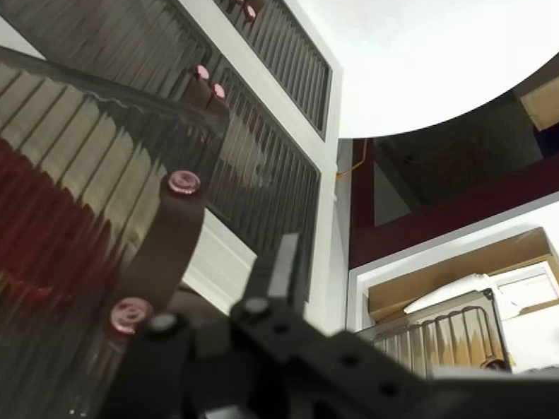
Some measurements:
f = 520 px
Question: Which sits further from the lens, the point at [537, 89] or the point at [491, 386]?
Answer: The point at [537, 89]

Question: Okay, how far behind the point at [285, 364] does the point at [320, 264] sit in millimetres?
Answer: 454 millimetres

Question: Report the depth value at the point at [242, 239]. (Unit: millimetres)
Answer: 467 millimetres

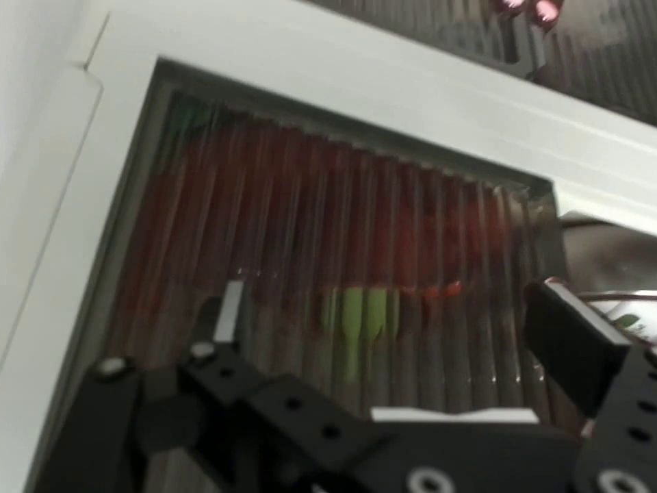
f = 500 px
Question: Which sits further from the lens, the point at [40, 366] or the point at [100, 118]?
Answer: The point at [100, 118]

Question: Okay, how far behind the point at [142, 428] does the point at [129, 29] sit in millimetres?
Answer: 109 millimetres

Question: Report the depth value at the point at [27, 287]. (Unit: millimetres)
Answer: 159 millimetres

